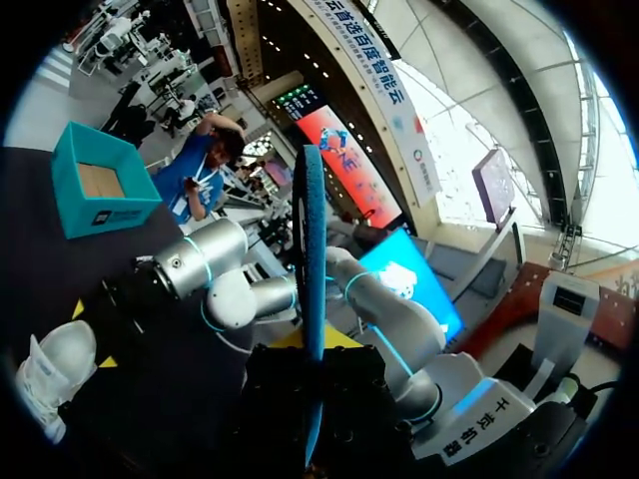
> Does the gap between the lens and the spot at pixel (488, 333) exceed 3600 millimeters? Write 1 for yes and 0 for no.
0
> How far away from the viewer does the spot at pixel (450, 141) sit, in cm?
533.6 centimeters
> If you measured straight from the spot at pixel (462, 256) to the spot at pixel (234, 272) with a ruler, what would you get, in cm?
360.4 centimeters
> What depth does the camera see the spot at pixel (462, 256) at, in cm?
290.8 centimeters
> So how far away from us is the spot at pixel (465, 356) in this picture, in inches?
15.7 inches
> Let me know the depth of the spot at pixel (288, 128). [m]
7.118 meters
